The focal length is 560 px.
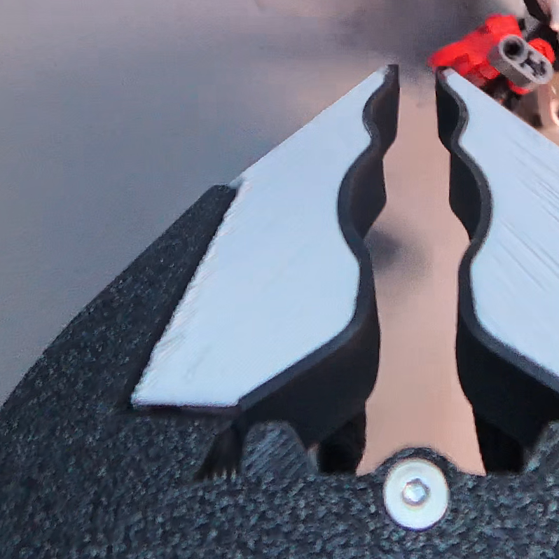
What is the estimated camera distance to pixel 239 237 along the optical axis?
0.090 m

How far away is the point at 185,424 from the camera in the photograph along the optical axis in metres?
0.072

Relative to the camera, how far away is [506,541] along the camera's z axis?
0.053 meters

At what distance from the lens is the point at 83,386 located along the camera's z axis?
0.254ft
